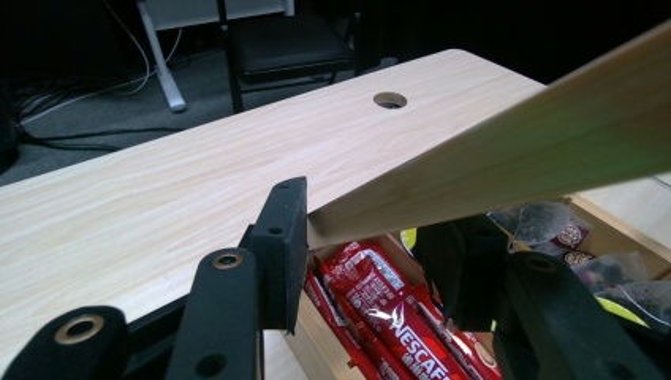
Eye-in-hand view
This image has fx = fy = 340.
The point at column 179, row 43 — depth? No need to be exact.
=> Close to 81 in.
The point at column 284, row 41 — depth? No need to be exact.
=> Close to 47 in.
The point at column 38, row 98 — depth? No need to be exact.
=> Close to 66 in.
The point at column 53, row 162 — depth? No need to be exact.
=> Close to 52 in.
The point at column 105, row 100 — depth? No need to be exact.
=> Close to 66 in.
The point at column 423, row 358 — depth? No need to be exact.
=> Close to 7 in.
